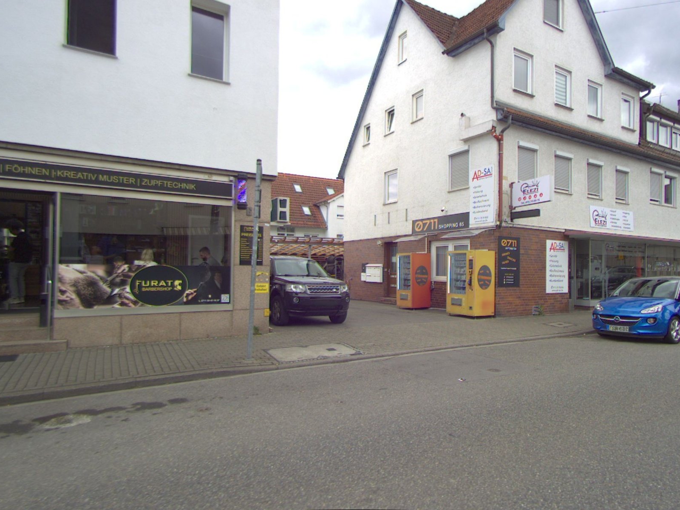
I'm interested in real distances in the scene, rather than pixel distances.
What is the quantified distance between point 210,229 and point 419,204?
8045 mm

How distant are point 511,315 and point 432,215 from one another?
4.38 meters

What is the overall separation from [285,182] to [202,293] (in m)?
36.4

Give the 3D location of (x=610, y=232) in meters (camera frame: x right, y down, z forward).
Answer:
(9.47, -0.76, 14.18)

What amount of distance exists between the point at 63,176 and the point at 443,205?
35.6 feet

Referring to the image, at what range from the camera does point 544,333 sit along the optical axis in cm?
998

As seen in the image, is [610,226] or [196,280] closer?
[196,280]

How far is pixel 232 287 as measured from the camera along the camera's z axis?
8747 millimetres

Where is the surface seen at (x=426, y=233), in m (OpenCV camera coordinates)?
(3.16, -0.76, 15.04)

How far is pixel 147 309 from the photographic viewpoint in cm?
799

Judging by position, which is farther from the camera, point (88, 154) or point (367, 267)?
point (367, 267)

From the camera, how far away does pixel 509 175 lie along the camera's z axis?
12.9 meters

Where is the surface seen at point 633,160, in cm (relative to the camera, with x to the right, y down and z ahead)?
(1200, -371, 1653)

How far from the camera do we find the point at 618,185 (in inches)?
630

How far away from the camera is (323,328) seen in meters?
9.44

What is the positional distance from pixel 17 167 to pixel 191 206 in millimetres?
3636

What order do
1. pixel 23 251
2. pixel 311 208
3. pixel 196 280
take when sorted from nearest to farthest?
pixel 196 280, pixel 23 251, pixel 311 208

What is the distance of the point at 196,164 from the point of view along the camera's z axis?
8351mm

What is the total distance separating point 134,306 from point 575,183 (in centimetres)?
1424

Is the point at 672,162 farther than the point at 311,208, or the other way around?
the point at 311,208

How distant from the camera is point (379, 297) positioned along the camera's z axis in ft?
57.7

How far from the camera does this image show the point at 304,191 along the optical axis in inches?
1714

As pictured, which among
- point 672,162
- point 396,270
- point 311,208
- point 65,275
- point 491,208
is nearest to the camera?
point 65,275
